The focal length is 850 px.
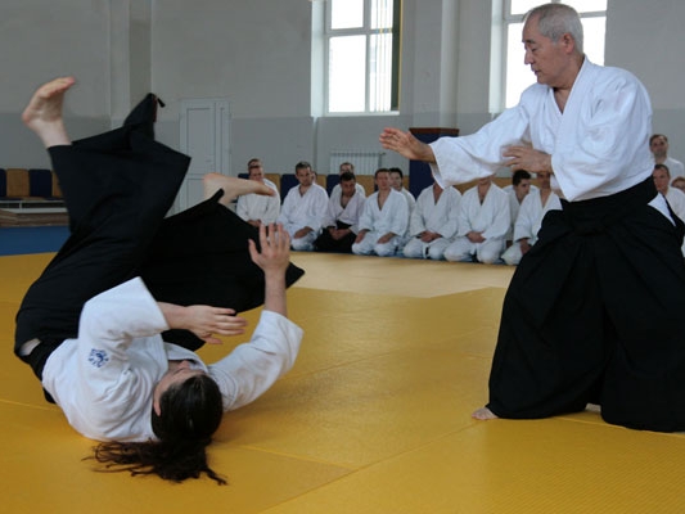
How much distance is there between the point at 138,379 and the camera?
2.57m

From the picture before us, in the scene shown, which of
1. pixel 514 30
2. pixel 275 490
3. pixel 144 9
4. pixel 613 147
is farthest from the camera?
pixel 144 9

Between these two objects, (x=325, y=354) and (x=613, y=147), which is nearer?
(x=613, y=147)

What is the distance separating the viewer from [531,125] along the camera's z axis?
324cm

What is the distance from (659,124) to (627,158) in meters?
9.48

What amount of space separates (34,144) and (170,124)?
8.60 feet

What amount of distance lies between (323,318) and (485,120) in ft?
27.7

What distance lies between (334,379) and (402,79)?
34.9 feet

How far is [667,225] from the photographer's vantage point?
10.0 ft

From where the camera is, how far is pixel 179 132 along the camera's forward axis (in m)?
16.8

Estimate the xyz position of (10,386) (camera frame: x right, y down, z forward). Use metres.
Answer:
(-1.37, 0.53, 3.53)

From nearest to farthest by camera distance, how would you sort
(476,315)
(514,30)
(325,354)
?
(325,354), (476,315), (514,30)

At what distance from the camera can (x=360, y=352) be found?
434 cm

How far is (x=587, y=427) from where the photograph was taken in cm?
306

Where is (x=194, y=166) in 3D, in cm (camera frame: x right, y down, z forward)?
(-290, -178, 1674)

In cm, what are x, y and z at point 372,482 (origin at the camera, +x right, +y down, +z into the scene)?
(8, 65, 243)

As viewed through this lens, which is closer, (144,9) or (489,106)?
(489,106)

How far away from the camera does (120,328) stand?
241cm

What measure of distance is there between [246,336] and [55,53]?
12.7m

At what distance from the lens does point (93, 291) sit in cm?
294

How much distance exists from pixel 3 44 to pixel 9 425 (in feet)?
44.8

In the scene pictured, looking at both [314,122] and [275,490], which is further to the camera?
[314,122]

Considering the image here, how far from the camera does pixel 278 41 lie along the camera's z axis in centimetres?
1519
